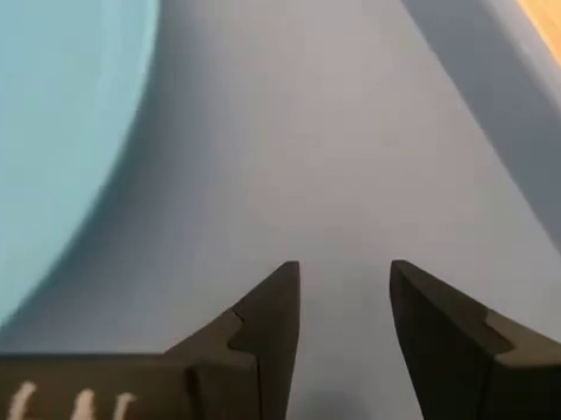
Required end-effector translation to the plate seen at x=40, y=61, in centimetres?
Left 9.7 centimeters, up 5.8 centimeters, forward 3.5 centimeters
